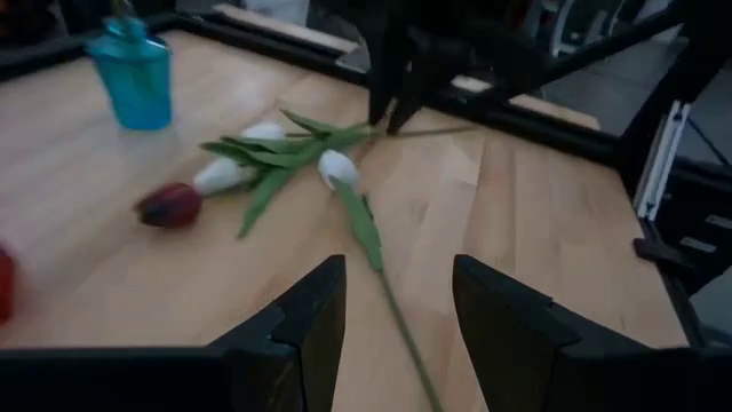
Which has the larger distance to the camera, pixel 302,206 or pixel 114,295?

pixel 302,206

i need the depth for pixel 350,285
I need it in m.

0.293

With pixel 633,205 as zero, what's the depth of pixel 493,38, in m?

-0.225

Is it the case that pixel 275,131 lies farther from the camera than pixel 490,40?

yes

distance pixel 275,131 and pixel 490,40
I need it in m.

0.230

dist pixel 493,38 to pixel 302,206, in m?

0.212

